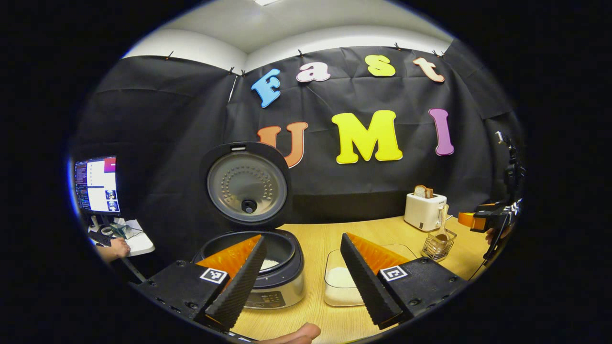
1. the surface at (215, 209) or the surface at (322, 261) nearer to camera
Of the surface at (215, 209) and the surface at (322, 261), the lower depth value goes to the surface at (215, 209).
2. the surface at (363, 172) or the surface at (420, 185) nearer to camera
Of the surface at (363, 172) and the surface at (420, 185), the lower depth value goes to the surface at (420, 185).
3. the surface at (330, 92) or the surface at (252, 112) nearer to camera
Of the surface at (330, 92) and the surface at (252, 112), the lower depth value goes to the surface at (330, 92).
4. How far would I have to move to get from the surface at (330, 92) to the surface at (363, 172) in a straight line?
Taking depth into account, the surface at (330, 92) and the surface at (363, 172) are 0.516 m apart.
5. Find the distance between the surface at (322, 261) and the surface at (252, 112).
The distance from the surface at (322, 261) to the surface at (252, 112) is 0.991 m.
